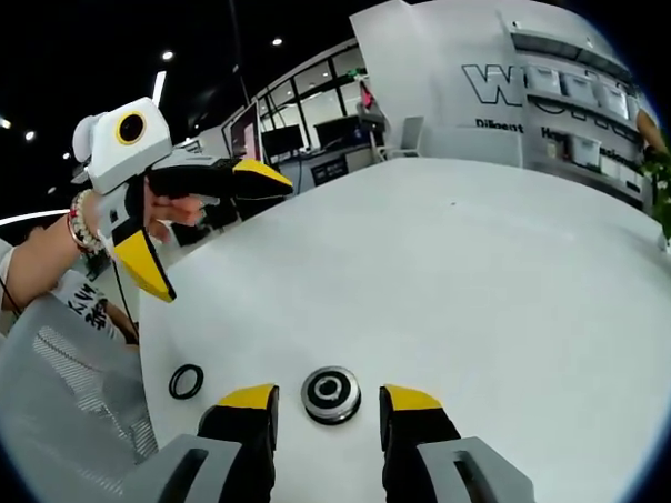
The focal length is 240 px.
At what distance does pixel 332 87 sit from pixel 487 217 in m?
3.939

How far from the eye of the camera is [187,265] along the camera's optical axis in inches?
17.99

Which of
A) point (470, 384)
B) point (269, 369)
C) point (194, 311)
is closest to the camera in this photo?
point (470, 384)

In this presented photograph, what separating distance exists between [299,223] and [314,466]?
44.9cm

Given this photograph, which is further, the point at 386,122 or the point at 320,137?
the point at 320,137

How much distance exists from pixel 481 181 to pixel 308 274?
1.863 feet

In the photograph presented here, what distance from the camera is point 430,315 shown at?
205 mm

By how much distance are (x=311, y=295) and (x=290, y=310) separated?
31 mm

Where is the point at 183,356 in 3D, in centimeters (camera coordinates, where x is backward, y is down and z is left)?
(-21.4, 12.0, 17.9)

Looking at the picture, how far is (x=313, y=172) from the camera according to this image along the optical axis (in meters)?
2.116

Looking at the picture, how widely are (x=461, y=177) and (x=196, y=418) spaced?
795 mm

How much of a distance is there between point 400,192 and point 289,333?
45.5 cm

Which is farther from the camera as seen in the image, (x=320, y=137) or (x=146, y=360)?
(x=320, y=137)

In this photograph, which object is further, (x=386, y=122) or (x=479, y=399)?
(x=386, y=122)

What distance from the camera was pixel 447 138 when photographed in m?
0.983

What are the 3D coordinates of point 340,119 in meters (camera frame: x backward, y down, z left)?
(-3.103, -1.974, -0.083)

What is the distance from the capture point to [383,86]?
202.4 centimetres

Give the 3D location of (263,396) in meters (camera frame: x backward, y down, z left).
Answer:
(-0.084, 0.062, 0.031)

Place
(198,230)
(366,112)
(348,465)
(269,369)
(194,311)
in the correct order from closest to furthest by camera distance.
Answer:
(348,465) → (269,369) → (194,311) → (366,112) → (198,230)

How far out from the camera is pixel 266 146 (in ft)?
8.046

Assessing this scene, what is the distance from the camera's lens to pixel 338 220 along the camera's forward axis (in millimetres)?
466

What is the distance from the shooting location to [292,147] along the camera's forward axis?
2.691 m

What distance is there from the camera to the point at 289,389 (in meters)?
0.166
